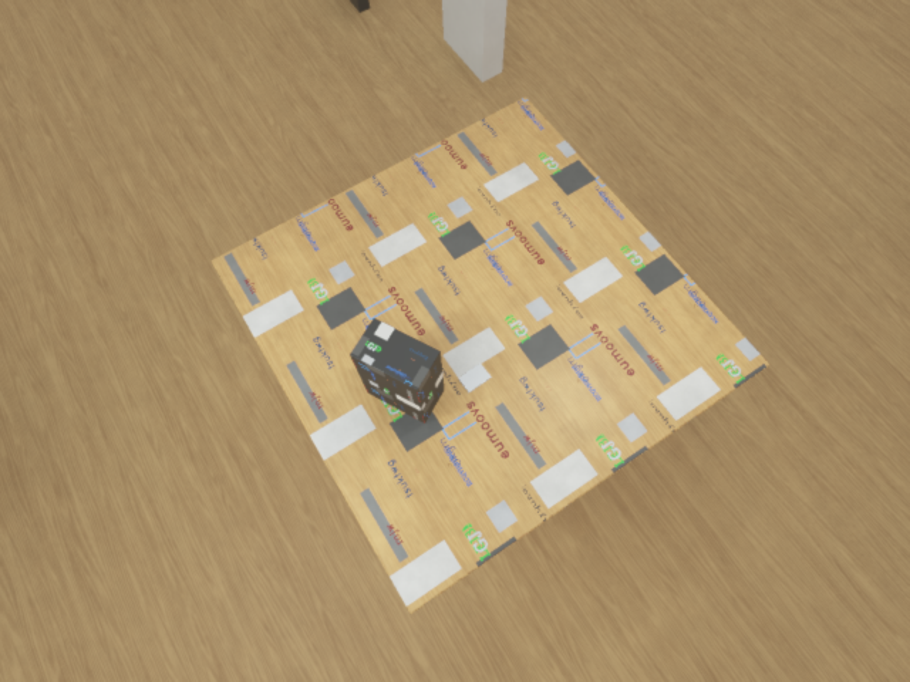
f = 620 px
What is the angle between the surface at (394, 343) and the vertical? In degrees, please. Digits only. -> 90
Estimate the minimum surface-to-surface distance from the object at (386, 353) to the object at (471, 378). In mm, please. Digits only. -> 37
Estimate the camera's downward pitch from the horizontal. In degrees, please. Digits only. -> 67
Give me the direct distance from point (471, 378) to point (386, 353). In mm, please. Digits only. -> 260
